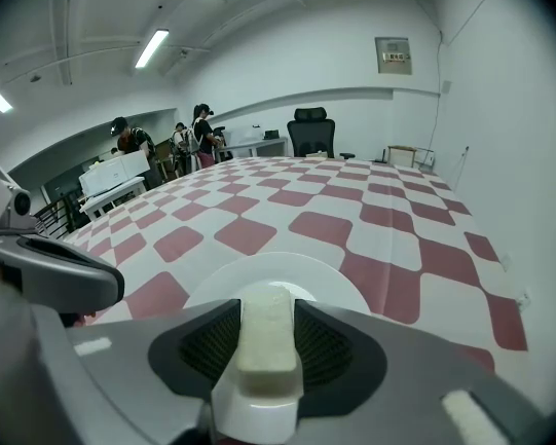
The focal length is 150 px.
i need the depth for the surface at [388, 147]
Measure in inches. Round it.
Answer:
approximately 67 inches
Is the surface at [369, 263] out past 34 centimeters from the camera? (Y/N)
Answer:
N
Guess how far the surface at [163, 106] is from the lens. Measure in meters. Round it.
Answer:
approximately 3.02 meters
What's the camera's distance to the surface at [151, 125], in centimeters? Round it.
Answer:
approximately 412 centimeters
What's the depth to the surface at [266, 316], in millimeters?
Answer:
approximately 93 millimeters
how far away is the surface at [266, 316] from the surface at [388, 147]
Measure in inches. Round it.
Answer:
approximately 95 inches
